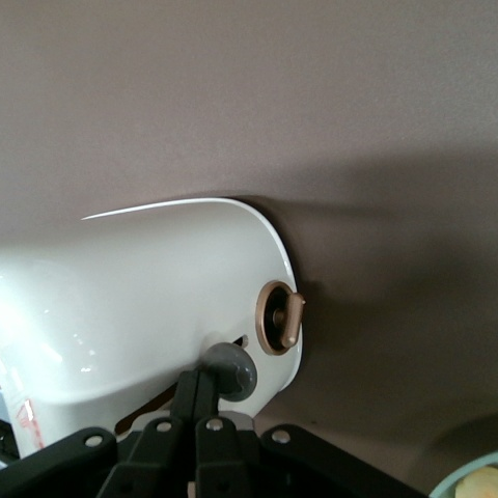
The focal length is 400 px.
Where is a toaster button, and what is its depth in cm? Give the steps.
Position in the image: (230, 370)
Edge pixels: (212, 346), (249, 395)
Apparent span = sqrt((249 - 212)^2 + (395 - 346)^2) = 61 px
True span: about 2.4 cm
Distance = focal length * true span / apparent span = 400 * 2.4 / 61 = 15.7 cm
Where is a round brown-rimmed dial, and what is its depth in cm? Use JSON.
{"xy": [283, 317], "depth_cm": 21.0}
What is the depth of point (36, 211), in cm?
40.4
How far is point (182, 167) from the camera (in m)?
0.284
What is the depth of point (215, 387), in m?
0.139
